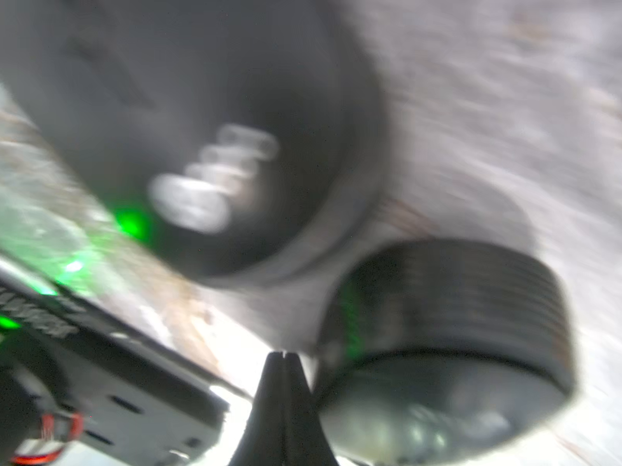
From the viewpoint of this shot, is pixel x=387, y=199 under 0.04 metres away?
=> No
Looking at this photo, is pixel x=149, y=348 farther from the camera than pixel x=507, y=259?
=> Yes
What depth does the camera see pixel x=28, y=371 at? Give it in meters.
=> 0.091 metres
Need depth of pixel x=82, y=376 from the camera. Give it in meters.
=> 0.099 metres
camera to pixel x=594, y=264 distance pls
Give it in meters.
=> 0.080 metres
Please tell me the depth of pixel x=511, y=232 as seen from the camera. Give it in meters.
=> 0.076 metres
